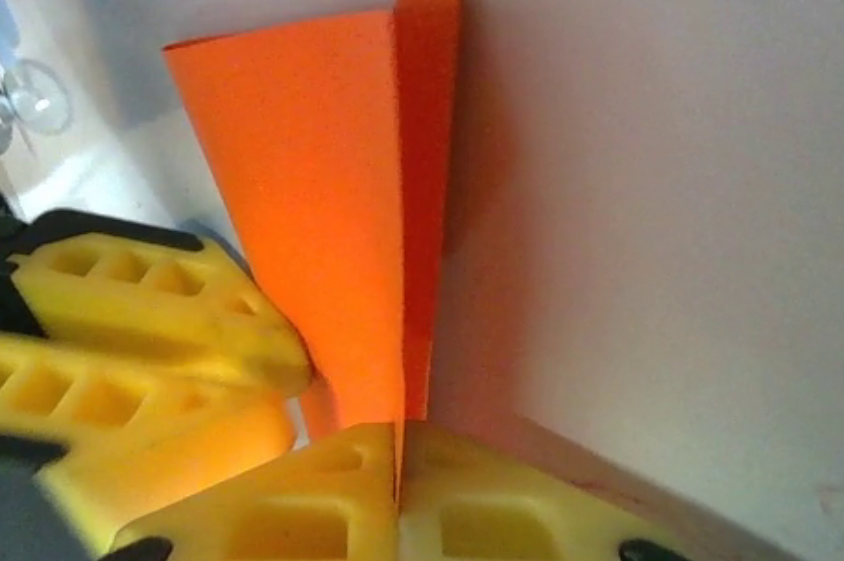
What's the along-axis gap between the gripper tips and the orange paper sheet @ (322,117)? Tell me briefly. Around 16 millimetres to go.
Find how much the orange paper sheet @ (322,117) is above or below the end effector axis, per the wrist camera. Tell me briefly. Target offset 41 millimetres up.
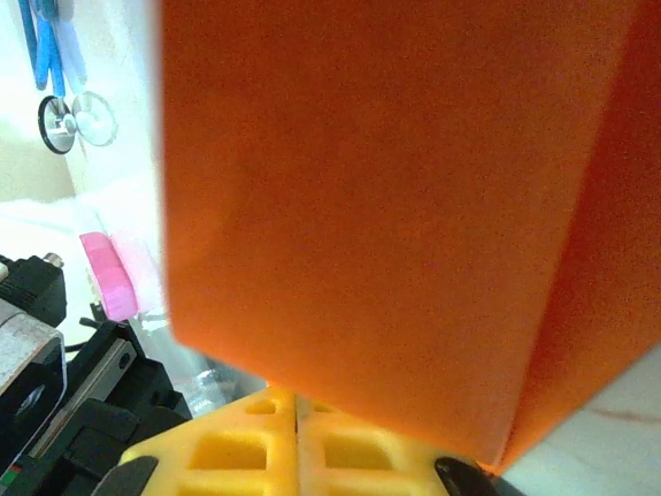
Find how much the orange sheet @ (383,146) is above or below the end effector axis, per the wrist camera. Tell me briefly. Target offset 59 millimetres up.
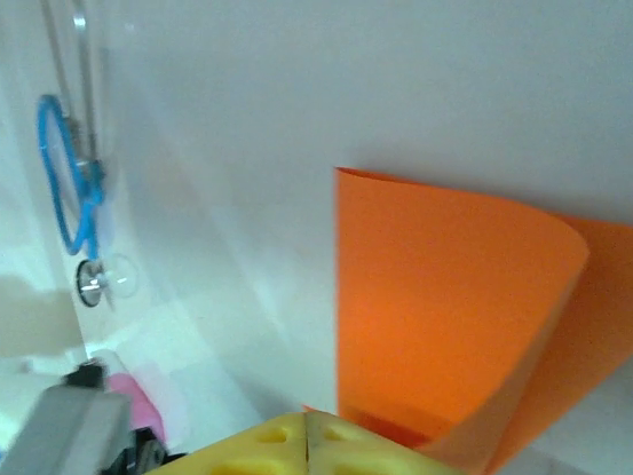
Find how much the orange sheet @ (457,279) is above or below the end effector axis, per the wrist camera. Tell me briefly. Target offset 22 millimetres up.
